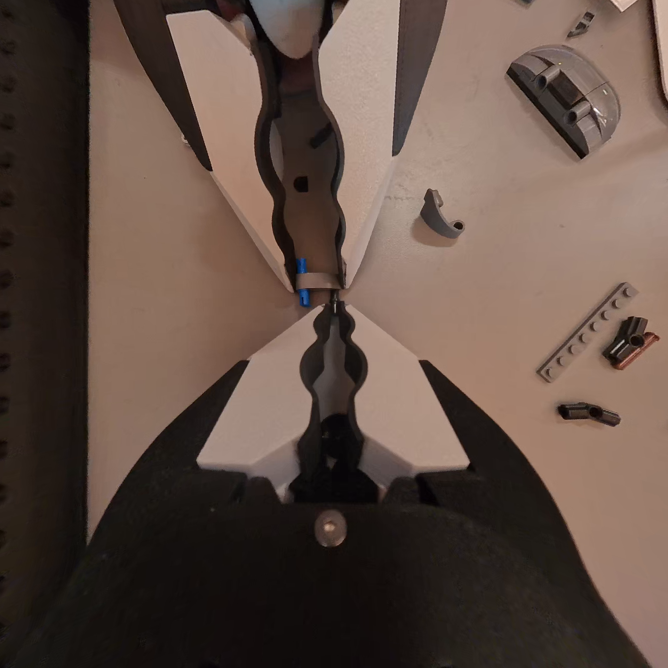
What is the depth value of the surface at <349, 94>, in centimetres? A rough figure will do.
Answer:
9 cm
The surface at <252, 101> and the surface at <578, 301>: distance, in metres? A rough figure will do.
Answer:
0.18 m
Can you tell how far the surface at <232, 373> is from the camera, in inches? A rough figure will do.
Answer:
3 in
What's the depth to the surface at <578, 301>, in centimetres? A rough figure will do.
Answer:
15 cm
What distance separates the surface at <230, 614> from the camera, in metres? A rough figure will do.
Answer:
0.04 m
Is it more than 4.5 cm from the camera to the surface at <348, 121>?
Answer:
Yes
